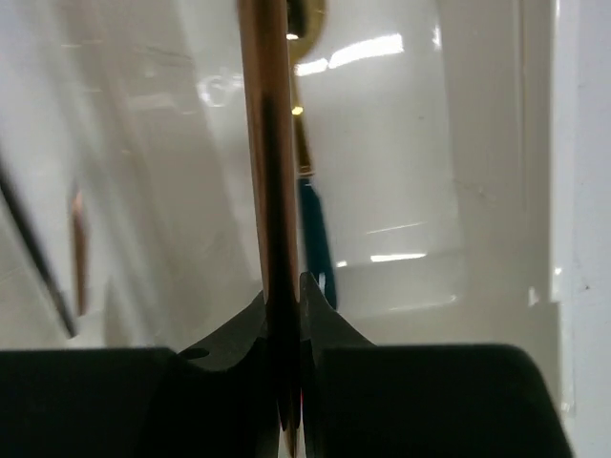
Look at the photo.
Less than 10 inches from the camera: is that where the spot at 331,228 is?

yes

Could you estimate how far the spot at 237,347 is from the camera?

3.0 inches

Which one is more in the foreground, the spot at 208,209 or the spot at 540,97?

the spot at 540,97

